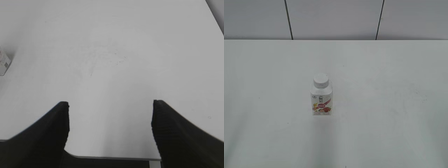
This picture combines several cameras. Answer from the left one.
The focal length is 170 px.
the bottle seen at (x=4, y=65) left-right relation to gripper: Left.
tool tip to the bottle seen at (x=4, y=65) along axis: 31 centimetres.
